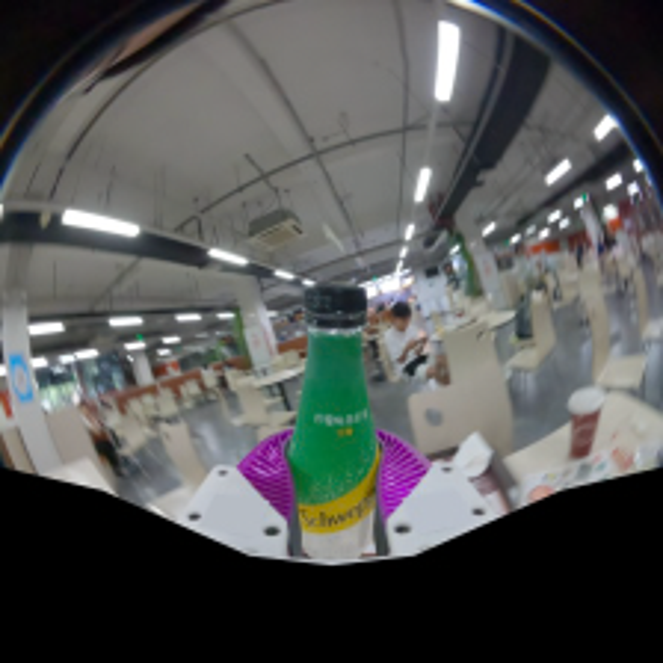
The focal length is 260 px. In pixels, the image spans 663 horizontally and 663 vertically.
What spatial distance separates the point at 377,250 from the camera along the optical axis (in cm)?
732.3

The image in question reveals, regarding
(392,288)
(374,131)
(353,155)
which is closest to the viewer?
(374,131)

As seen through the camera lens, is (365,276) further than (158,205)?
Yes

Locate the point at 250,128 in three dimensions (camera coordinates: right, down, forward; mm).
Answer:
(-1003, -2432, 2270)

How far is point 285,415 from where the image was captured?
2.365 m

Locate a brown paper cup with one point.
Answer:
(584,412)

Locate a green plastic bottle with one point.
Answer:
(332, 415)

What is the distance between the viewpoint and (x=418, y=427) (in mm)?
690

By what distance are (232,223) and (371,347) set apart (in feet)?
11.180

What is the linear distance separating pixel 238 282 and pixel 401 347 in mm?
6095

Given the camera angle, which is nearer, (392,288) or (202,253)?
(202,253)

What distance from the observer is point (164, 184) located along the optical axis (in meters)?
2.525

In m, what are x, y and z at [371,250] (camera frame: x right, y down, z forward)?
(1.123, -2.345, 7.293)

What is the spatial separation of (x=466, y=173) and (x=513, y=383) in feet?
11.167

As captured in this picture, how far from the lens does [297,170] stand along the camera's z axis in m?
3.365

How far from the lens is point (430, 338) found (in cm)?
226.6

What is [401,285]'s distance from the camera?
737.1 centimetres

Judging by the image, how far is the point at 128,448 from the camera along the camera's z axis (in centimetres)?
211.0

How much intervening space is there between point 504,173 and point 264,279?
721.2cm
